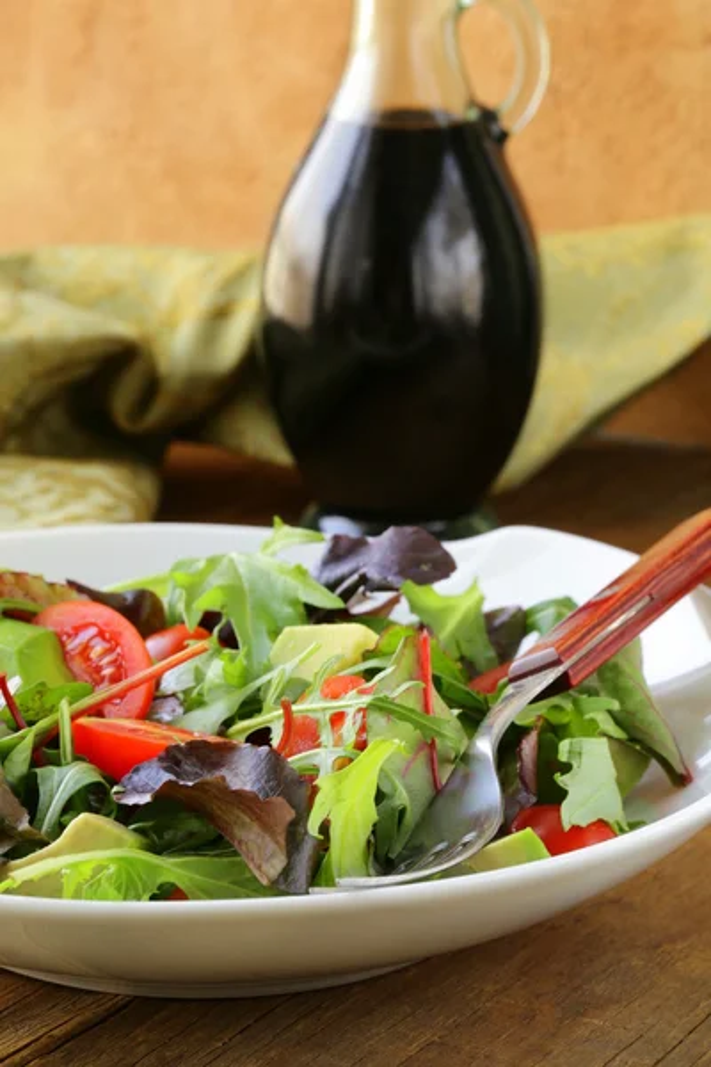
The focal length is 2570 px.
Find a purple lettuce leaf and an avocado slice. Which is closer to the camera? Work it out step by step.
Purple lettuce leaf: at (237, 802), depth ≈ 58.1 cm
Avocado slice: at (326, 649), depth ≈ 67.8 cm
Depths: 58.1 < 67.8
Closer to the camera: purple lettuce leaf
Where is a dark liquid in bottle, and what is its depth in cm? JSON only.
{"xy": [400, 315], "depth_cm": 91.5}
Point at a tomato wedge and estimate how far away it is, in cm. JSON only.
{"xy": [125, 742], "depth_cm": 62.9}
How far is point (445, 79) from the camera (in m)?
0.92
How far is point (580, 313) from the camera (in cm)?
108.8
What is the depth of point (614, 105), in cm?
123.4
